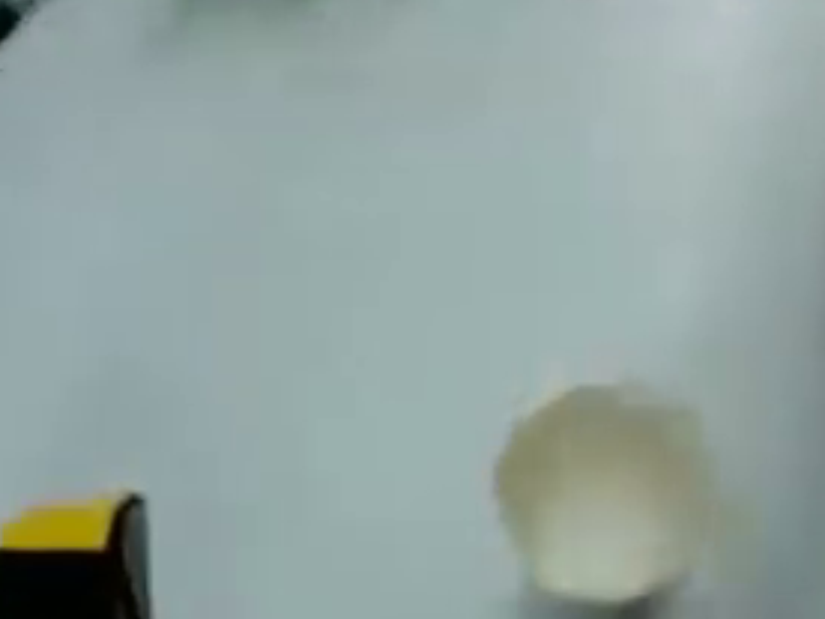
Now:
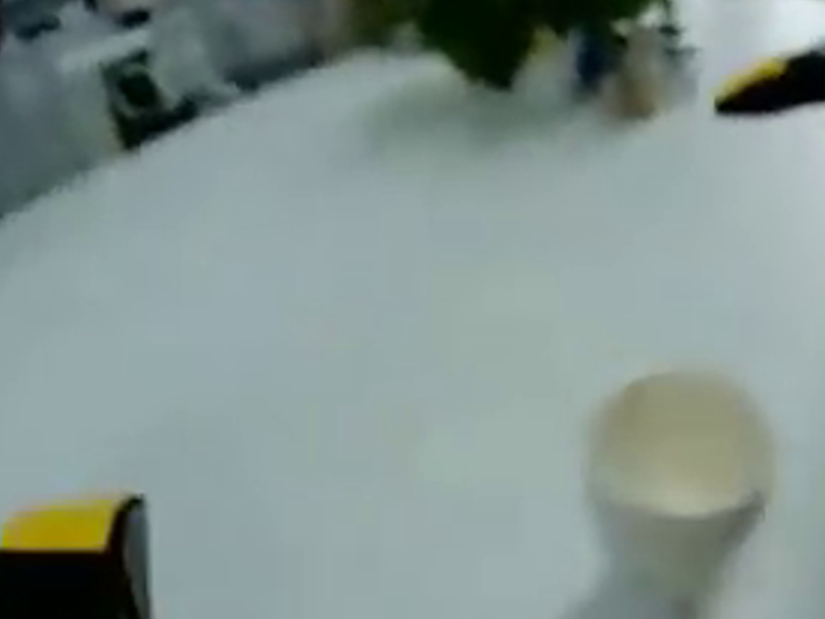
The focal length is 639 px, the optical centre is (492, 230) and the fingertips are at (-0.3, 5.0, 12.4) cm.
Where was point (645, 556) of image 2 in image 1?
[585, 608]
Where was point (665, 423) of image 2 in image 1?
[576, 456]
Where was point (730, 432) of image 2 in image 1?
[657, 454]
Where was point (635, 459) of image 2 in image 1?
[550, 514]
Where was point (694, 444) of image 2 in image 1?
[617, 479]
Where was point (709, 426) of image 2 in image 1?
[631, 450]
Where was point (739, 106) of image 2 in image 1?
out of view
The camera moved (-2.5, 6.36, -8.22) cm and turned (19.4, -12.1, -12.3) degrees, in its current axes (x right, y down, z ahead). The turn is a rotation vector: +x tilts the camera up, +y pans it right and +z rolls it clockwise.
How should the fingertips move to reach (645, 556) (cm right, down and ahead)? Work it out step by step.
In image 1: (585, 608)
Lens distortion: large, but it mostly cancels out here
Without the rotation = (585, 608) rotated by (-19.4, 12.1, 12.3) degrees = (640, 1061)
Shift in y = 1061 - 556 = 505 px
Pixels from centre = 1061 - 230 = 831 px
Depth = (focal length · move down - pixels from centre · move ahead) / shift = (639 · 6.36 - 831 · (-8.22)) / 505 = (4064.04 - (-6830.82)) / 505 = 10894.86 / 505 = 21.6 cm
Right of the camera ≈ 5.8 cm
Down from the camera ≈ 12.4 cm
Offset = (right, down, depth) - fingertips = (5.8, 12.4, 21.6) - (-0.3, 5.0, 12.4) = (6.1, 7.4, 9.2) cm
Between the fingers? no
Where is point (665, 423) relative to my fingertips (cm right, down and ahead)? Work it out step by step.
In image 1: (576, 456)
Lens distortion: small
Without the rotation = (576, 456) rotated by (-19.4, 12.1, 12.3) degrees = (662, 800)
Shift in y = 800 - 423 = 377 px
Pixels from centre = 800 - 230 = 570 px
Depth = (focal length · move down - pixels from centre · move ahead) / shift = (639 · 6.36 - 570 · (-8.22)) / 377 = (4064.04 - (-4685.4)) / 377 = 8749.44 / 377 = 23.2 cm
Right of the camera ≈ 6.6 cm
Down from the camera ≈ 7.4 cm
Offset = (right, down, depth) - fingertips = (6.6, 7.4, 23.2) - (-0.3, 5.0, 12.4) = (6.9, 2.4, 10.8) cm
Between the fingers? no
